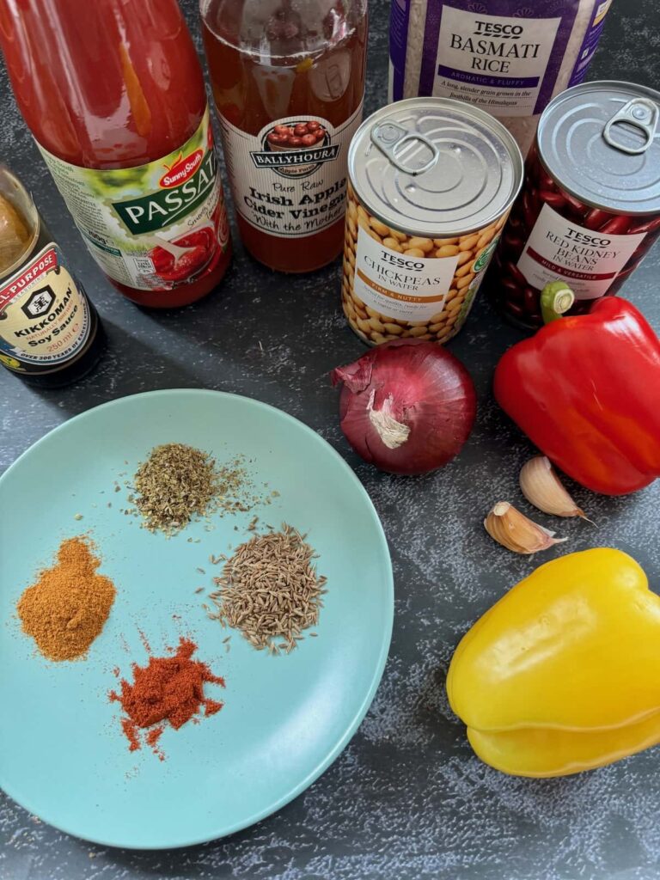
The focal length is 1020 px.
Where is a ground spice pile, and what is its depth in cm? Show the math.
Position in the image: (187, 486)
Edges: (135, 490), (252, 484)
Apparent span = √((252 - 135)² + (490 - 484)²) = 117 px
True span ≈ 5.8 cm
Distance = focal length × true span / apparent span = 1020 × 5.8 / 117 = 50.6 cm
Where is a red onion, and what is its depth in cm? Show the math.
Position in the image: (406, 406)
Edges: (333, 382), (472, 427)
Apparent span = √((472 - 333)² + (427 - 382)²) = 146 px
True span ≈ 6.9 cm
Distance = focal length × true span / apparent span = 1020 × 6.9 / 146 = 48.2 cm
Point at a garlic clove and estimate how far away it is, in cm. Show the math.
Position in the image: (517, 529)
Edges: (486, 516), (561, 543)
Apparent span = √((561 - 486)² + (543 - 516)²) = 80 px
True span ≈ 3.9 cm
Distance = focal length × true span / apparent span = 1020 × 3.9 / 80 = 49.7 cm
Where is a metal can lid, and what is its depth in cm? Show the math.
Position in the image: (435, 167)
Edges: (349, 155), (521, 179)
Apparent span = √((521 - 349)² + (179 - 155)²) = 174 px
True span ≈ 7.8 cm
Distance = focal length × true span / apparent span = 1020 × 7.8 / 174 = 45.7 cm
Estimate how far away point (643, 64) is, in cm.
61.5
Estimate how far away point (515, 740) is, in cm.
45.5
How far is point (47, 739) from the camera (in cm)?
46.3
